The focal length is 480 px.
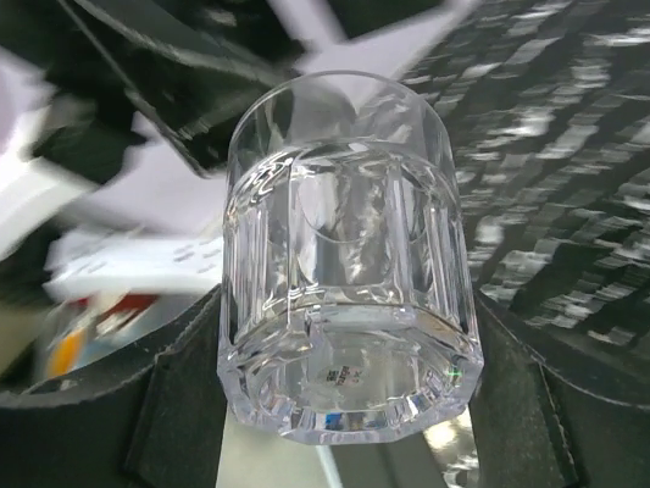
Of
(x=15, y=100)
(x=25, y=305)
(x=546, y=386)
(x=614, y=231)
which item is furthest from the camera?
(x=15, y=100)

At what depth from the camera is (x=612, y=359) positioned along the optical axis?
1.322ft

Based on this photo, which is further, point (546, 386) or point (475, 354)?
point (475, 354)

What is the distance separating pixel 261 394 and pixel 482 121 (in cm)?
54.5

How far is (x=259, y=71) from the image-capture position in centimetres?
17.4

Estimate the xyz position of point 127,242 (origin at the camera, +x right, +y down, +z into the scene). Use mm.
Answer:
(-212, -2, 528)

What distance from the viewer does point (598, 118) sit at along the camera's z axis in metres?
0.486

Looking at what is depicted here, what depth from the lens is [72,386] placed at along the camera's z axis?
77mm

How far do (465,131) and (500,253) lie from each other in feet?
0.580

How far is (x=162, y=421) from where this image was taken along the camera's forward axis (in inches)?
3.35

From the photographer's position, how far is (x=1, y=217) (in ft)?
1.315

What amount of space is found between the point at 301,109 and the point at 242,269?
0.051 metres

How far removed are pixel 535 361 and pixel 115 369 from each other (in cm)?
7.6

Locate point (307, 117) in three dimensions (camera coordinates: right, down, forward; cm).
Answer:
(-0.5, -3.7, 13.8)

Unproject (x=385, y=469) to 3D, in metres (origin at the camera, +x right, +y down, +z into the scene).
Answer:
(0.065, 0.237, 0.503)

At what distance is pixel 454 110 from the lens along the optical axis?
0.617 meters

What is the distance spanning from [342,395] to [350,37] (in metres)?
0.201

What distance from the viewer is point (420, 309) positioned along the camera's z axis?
0.106 m

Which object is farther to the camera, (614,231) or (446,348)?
(614,231)

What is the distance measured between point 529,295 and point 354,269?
1.360 feet

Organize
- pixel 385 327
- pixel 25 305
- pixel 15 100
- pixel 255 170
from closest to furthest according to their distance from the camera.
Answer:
pixel 385 327 < pixel 255 170 < pixel 25 305 < pixel 15 100

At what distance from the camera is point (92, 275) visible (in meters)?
0.498

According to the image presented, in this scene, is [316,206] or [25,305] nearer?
[316,206]
